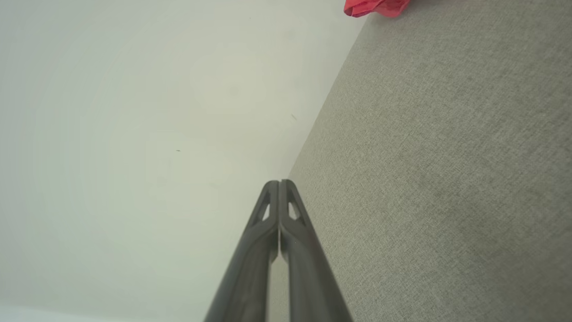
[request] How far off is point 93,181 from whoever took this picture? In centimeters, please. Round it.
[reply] 61 centimeters.
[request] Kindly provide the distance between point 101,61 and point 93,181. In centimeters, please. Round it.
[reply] 29 centimeters.
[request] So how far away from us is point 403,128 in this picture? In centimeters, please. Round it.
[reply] 23 centimeters.
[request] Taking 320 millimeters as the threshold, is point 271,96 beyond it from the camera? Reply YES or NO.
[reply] YES.
